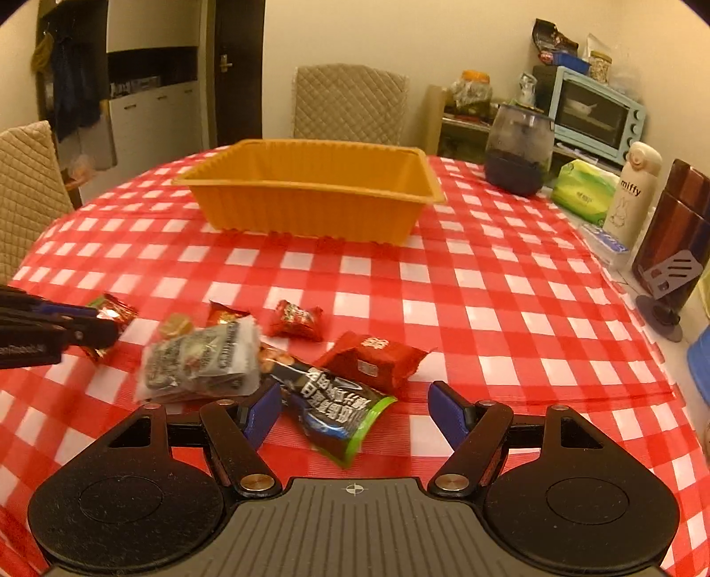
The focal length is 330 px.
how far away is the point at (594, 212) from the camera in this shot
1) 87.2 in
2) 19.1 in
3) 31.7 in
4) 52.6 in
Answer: 2
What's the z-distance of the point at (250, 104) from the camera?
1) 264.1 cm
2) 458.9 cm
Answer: 1
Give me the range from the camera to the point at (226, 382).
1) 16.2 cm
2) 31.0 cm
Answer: 1
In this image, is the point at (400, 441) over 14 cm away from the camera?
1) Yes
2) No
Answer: 1
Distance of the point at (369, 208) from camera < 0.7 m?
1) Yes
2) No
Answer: 1
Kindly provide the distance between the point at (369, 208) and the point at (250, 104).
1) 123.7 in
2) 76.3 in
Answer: 1
